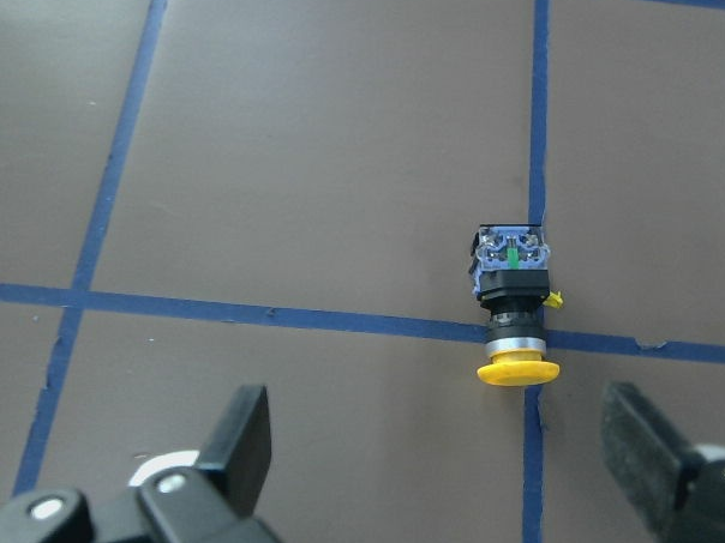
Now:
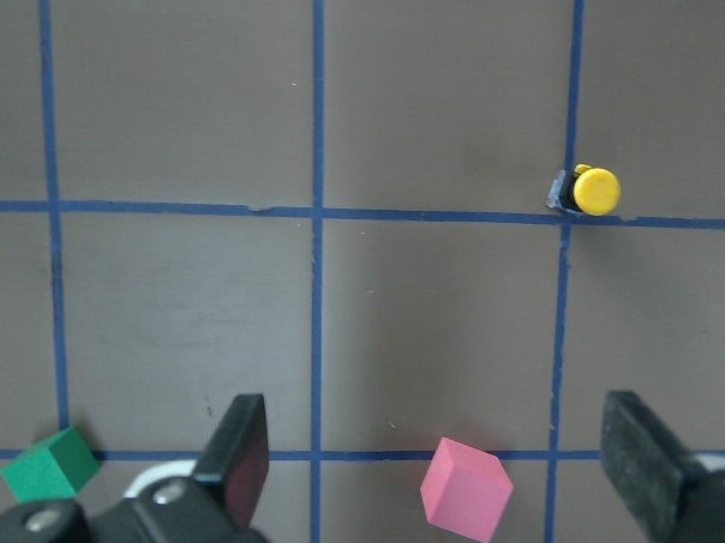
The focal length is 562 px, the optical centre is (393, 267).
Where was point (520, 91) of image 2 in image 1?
[447, 132]
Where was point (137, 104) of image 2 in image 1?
out of view
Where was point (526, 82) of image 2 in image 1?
[456, 119]
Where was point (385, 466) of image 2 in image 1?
out of view
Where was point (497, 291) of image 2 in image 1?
[401, 472]
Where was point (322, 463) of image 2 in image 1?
out of view
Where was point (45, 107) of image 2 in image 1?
out of view
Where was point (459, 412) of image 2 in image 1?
out of view
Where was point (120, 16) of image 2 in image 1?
out of view
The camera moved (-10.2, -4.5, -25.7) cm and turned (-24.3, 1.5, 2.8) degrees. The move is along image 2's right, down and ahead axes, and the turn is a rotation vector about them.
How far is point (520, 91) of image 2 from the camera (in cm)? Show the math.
Match in image 1: (447, 132)
Lens distortion: small
Corrected for the turn = (447, 132) rotated by (24.3, -1.5, -2.8) degrees = (428, -171)
Shift in y = -171 - 91 = -262 px
Pixels from centre = -171 - 267 = -438 px
Depth = (focal length * move down - pixels from centre * move ahead) / shift = (562 * (-4.5) - (-438) * (-25.7)) / (-262) = (-2529 - 11256.6) / (-262) = -13785.6 / (-262) = 52.6 cm
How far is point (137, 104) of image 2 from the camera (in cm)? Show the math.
Match in image 1: out of view, so can't triangulate
Depth by eye ≈ 50.3 cm
